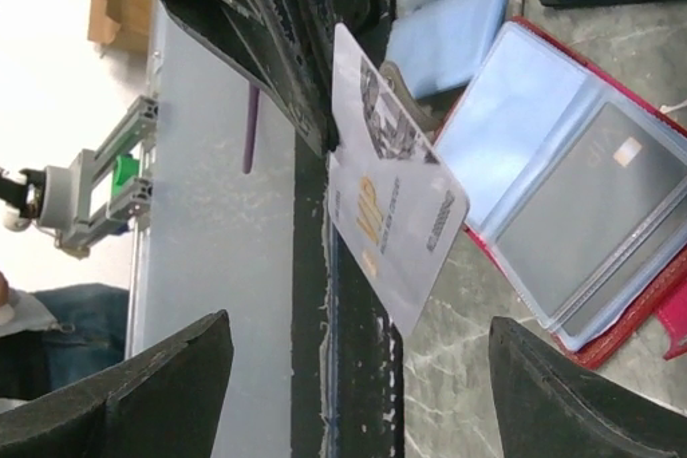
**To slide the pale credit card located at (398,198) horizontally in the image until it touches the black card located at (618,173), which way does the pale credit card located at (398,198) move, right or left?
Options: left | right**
right

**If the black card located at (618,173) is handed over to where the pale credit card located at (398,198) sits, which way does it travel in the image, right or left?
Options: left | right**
left

